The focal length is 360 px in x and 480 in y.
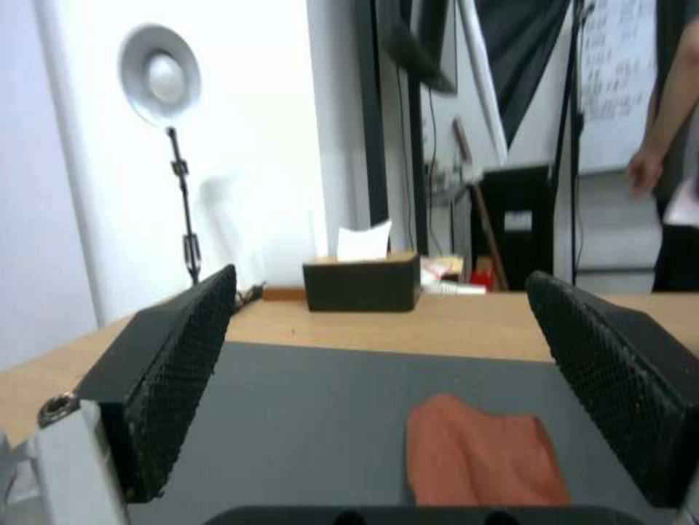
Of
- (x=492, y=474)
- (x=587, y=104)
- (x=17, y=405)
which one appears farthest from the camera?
(x=587, y=104)

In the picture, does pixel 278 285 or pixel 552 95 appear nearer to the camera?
pixel 278 285

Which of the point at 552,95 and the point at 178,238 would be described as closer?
the point at 178,238

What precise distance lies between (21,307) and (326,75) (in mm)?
1028

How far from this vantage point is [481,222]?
8.316 ft

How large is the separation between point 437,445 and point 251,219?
2.426 feet

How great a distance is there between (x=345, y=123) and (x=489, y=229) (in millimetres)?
1898

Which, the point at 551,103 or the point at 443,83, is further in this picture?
the point at 551,103

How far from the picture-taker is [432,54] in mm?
1028

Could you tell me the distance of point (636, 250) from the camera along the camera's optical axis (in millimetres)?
2342

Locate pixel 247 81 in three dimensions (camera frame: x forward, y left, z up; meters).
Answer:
(0.865, 0.250, 0.335)

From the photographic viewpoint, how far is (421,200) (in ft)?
4.424

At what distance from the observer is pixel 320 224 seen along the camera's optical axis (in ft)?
2.757

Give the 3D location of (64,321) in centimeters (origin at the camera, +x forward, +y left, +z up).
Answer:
(113.2, 91.3, -13.5)

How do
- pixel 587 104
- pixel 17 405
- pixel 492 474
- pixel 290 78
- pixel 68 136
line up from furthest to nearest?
1. pixel 587 104
2. pixel 68 136
3. pixel 290 78
4. pixel 17 405
5. pixel 492 474

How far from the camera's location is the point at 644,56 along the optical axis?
1.882 m

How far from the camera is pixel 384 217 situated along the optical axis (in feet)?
3.033

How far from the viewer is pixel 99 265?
4.009 ft

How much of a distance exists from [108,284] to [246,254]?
618 mm

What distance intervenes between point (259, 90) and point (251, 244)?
29.4 centimetres

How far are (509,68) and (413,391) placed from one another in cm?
104.4

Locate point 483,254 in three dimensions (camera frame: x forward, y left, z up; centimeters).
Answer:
(261.7, -98.7, 5.8)

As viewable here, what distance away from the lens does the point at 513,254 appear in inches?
101.45
